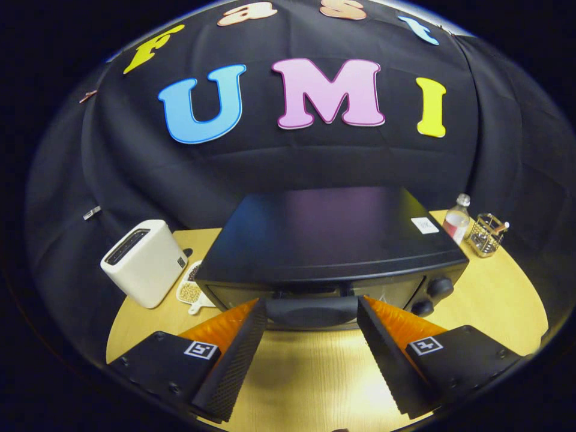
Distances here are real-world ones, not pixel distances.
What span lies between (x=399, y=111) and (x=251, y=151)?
1.930 ft

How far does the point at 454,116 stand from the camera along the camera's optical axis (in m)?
0.52

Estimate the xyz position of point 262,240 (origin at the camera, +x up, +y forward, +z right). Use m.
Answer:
(-0.034, 0.238, -0.032)

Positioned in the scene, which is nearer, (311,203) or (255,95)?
(311,203)

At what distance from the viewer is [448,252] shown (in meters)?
0.16

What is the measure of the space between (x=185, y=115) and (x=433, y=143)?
100.5cm

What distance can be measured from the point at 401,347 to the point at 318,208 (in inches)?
9.68

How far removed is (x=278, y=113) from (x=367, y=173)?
424 mm

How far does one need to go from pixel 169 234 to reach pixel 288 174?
474 mm

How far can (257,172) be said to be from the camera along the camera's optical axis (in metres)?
0.72

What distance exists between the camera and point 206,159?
2.241 ft

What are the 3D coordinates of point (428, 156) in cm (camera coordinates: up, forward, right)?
(29.9, 64.1, 58.4)

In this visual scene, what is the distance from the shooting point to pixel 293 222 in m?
0.26

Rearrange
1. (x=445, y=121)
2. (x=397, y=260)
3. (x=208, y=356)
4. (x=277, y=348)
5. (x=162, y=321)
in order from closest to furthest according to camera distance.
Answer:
(x=208, y=356), (x=397, y=260), (x=277, y=348), (x=162, y=321), (x=445, y=121)

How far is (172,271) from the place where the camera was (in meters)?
0.43

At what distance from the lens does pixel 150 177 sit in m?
0.69

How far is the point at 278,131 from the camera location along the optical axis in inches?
24.99

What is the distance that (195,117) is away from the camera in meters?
0.58

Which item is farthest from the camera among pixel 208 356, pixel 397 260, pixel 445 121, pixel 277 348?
pixel 445 121

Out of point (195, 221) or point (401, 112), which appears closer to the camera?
point (401, 112)

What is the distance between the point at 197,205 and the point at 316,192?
62.6 cm

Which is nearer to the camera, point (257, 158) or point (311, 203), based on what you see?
point (311, 203)

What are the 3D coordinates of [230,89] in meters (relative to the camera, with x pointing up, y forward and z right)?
(0.514, 0.536, -0.218)
